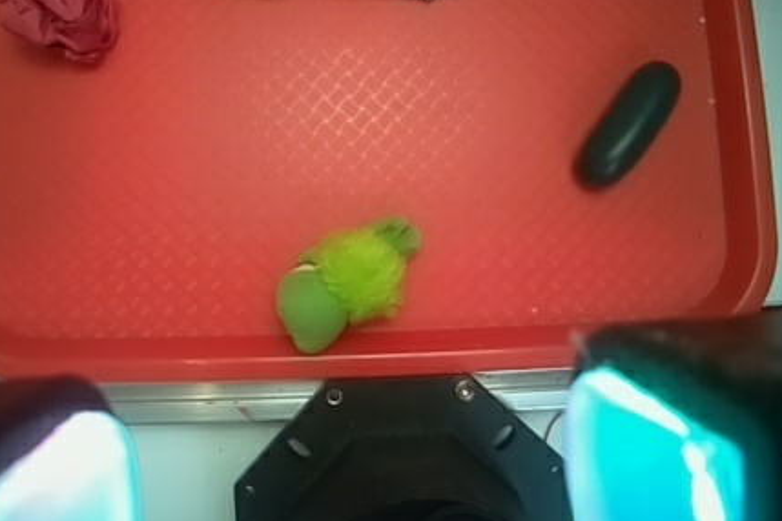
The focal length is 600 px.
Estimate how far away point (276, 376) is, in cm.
26.8
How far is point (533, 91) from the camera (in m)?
0.297
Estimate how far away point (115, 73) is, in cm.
29.0
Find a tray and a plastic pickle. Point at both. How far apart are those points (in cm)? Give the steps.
Tray: pixel (170, 306), depth ≈ 28.2 cm
Plastic pickle: pixel (627, 122), depth ≈ 27.6 cm
Offset in the image plane ≈ 23.0 cm
Depth offset = 28.2 − 27.6 = 0.6 cm
Total distance = √(offset in the image plane² + depth offset²) = √(23.0² + 0.6²) = 23.0 cm
